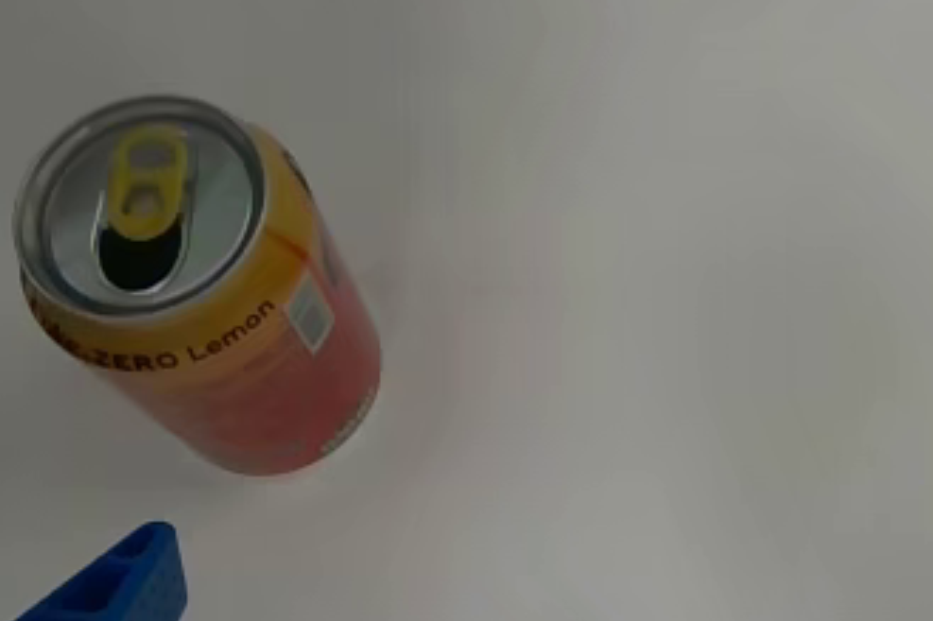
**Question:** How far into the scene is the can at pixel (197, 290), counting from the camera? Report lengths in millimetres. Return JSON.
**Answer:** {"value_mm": 232}

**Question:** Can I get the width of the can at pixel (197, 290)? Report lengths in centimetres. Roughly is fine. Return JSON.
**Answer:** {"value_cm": 6}

